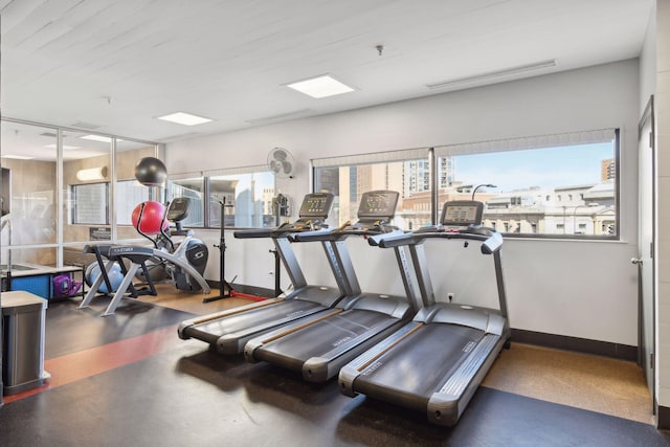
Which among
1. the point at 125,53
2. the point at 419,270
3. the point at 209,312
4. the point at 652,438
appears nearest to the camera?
the point at 652,438

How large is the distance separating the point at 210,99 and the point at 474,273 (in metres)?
3.89

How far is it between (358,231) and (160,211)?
386 cm

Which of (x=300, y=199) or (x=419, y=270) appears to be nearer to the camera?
(x=419, y=270)

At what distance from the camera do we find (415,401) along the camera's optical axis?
2562 mm

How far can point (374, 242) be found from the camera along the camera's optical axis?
11.5 ft

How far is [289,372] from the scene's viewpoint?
350cm

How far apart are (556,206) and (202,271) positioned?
5.57 m

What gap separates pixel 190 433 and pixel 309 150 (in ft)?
14.0

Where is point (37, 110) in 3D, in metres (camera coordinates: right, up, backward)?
(-4.18, 1.59, -5.55)

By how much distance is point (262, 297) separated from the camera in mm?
6422

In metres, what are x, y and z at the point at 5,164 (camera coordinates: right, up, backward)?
(-6.06, 1.08, -7.27)

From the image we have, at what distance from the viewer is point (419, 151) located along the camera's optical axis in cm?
494

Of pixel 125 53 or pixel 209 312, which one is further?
pixel 209 312

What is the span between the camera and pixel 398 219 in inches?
209

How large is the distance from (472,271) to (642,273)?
155 centimetres

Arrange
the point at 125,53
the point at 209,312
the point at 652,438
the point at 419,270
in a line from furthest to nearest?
the point at 209,312 → the point at 419,270 → the point at 125,53 → the point at 652,438

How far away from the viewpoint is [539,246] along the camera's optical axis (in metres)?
4.15

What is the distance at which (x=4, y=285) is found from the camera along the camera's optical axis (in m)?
5.57

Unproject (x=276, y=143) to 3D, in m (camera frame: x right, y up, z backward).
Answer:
(-0.94, 1.28, -6.38)

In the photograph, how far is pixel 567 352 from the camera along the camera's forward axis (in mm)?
3975

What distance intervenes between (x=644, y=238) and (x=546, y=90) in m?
1.76

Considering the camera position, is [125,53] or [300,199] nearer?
[125,53]
